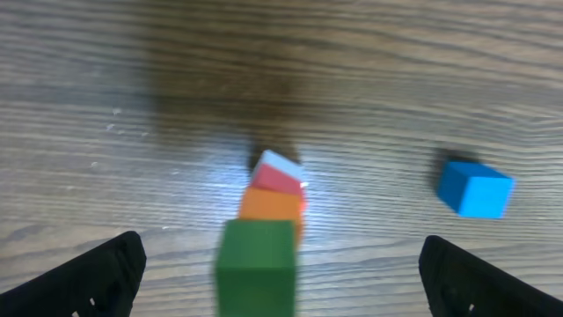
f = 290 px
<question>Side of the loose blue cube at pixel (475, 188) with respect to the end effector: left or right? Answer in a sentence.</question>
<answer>The loose blue cube at pixel (475, 188) lies to the gripper's right.</answer>
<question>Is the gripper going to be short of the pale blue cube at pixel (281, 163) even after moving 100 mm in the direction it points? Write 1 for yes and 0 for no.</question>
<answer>0</answer>
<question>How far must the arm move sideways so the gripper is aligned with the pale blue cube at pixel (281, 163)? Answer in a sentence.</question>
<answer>Laterally, the pale blue cube at pixel (281, 163) lies away from the gripper tips by 5 mm left.</answer>
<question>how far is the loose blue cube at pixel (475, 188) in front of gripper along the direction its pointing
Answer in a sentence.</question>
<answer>The along-axis distance from the fingertips to the loose blue cube at pixel (475, 188) works out to 68 mm.</answer>
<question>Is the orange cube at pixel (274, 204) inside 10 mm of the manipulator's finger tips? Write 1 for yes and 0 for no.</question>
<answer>0</answer>
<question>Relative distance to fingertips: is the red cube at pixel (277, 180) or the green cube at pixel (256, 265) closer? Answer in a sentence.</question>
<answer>Among the red cube at pixel (277, 180) and the green cube at pixel (256, 265), the end effector's fingertips are closer to the green cube.</answer>
